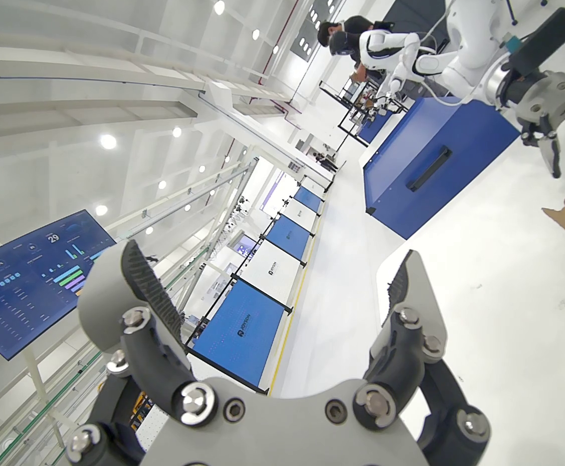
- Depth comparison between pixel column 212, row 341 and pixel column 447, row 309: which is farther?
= pixel column 212, row 341
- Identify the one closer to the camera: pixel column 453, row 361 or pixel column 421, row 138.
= pixel column 453, row 361
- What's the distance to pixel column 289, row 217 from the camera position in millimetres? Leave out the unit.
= 6004
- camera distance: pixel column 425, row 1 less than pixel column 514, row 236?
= no
